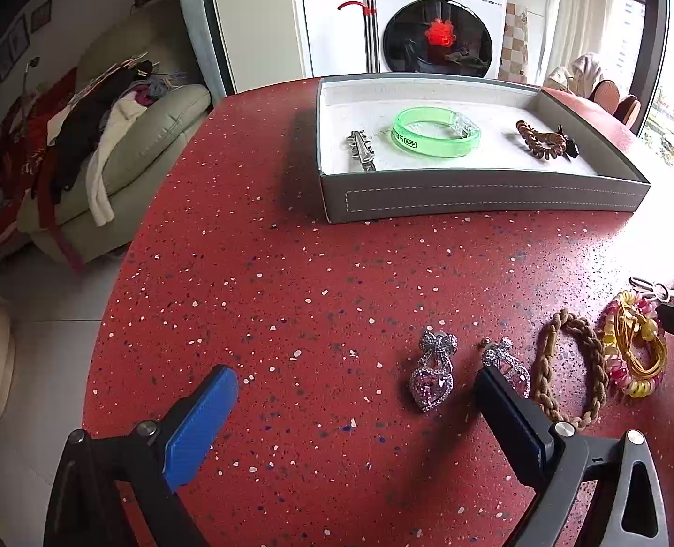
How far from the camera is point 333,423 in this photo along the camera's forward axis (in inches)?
4.22

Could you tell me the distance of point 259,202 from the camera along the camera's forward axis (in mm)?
200

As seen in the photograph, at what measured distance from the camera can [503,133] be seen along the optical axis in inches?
8.95

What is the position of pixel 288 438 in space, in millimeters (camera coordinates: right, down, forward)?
(-21, 69, 105)

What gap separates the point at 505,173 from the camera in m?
0.139

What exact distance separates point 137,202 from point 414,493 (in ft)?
3.383

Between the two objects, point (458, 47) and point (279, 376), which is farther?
point (458, 47)

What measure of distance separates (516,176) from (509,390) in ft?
0.408

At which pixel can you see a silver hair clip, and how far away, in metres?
(362, 151), 0.200 metres

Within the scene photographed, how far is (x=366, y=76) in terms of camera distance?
0.879ft

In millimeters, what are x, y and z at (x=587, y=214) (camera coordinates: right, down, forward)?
(195, -49, 160)

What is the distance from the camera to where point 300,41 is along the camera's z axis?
730 millimetres

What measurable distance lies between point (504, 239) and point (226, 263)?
0.557 feet

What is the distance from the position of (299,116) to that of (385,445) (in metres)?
0.316

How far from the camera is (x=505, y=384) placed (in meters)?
0.085

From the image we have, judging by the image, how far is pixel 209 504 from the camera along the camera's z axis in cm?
8.8

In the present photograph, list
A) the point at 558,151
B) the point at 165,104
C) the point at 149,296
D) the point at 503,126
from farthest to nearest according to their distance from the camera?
the point at 165,104 → the point at 503,126 → the point at 558,151 → the point at 149,296

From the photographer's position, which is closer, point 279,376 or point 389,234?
point 279,376
